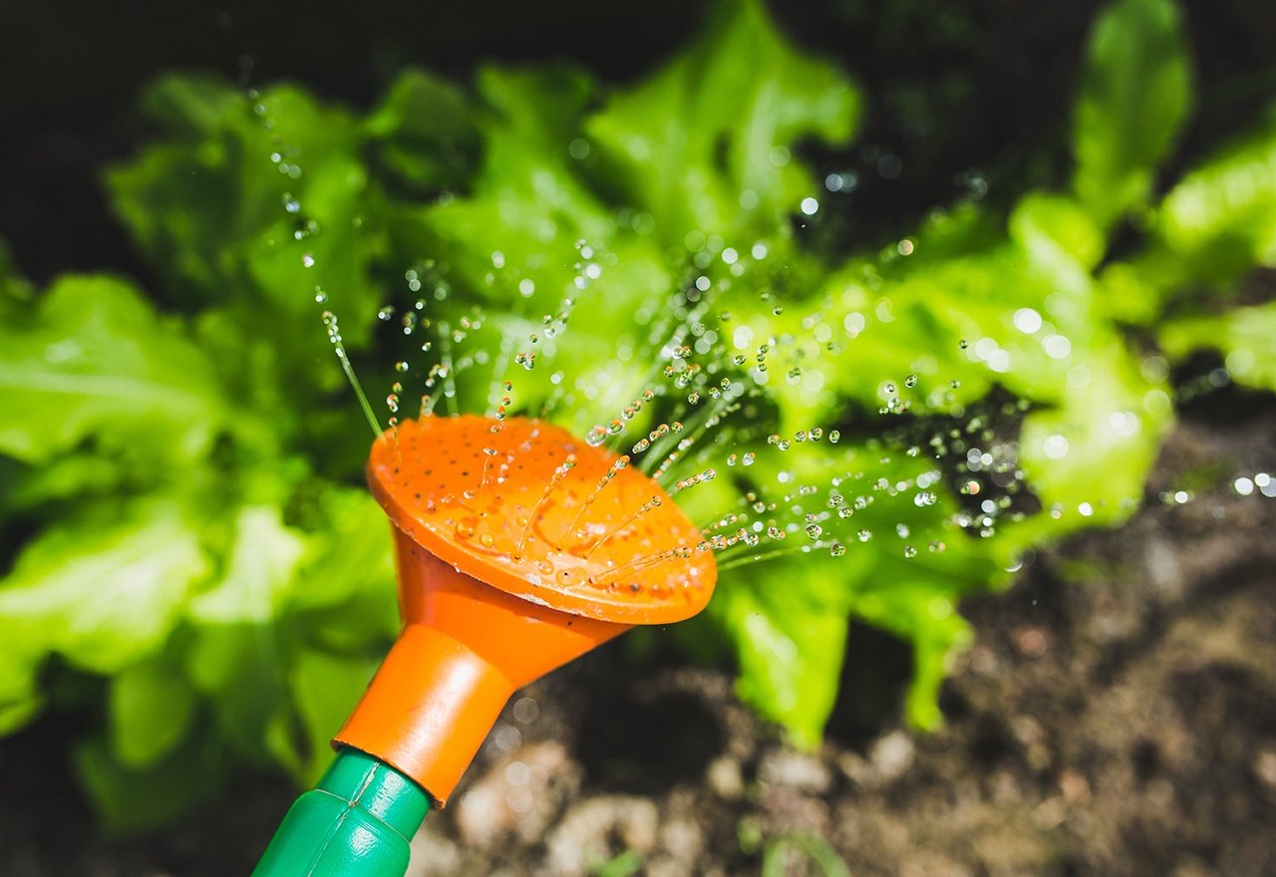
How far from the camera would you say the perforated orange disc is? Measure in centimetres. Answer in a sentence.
The perforated orange disc is at a depth of 32.1 cm.
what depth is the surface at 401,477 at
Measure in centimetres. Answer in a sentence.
Measured from the camera, the surface at 401,477 is 32.0 cm away.
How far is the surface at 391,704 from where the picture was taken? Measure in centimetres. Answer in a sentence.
The distance from the camera to the surface at 391,704 comes out to 32.4 cm.
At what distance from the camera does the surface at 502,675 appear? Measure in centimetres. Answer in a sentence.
The distance between the lens and the surface at 502,675 is 33.3 cm.
